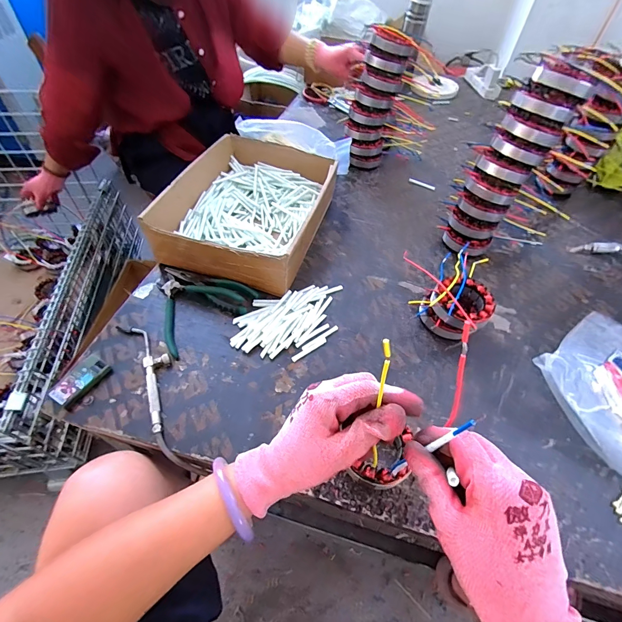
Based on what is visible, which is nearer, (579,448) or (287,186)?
(579,448)

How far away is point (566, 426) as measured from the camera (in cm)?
43.3

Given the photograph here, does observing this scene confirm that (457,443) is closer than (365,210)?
Yes

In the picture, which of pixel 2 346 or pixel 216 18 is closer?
pixel 216 18

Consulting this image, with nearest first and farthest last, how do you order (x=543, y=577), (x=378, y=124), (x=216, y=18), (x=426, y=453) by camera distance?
1. (x=543, y=577)
2. (x=426, y=453)
3. (x=378, y=124)
4. (x=216, y=18)

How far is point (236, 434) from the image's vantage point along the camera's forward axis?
1.316 ft

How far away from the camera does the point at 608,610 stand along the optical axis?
2.038 ft

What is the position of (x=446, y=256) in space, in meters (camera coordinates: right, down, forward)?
(0.252, -0.101, 0.618)

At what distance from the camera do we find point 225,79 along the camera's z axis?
3.106 feet

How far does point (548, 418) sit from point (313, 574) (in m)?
0.652

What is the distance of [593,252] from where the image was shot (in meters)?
0.656

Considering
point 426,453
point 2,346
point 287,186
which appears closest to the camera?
point 426,453

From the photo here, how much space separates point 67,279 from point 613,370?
1075 millimetres

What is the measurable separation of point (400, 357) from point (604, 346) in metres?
0.306

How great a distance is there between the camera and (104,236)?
1.016 m

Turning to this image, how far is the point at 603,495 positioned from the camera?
38.6 centimetres

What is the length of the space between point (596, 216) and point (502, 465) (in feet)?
2.625

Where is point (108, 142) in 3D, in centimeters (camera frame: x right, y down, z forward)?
(-59.9, -50.1, 98.4)

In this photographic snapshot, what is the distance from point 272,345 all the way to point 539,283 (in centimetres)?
50.1

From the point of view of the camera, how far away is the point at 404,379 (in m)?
0.467

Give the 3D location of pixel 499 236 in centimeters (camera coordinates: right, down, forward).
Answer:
(38.5, -15.2, 67.7)

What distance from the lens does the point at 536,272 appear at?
622 mm

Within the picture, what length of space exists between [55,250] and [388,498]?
1.311 m
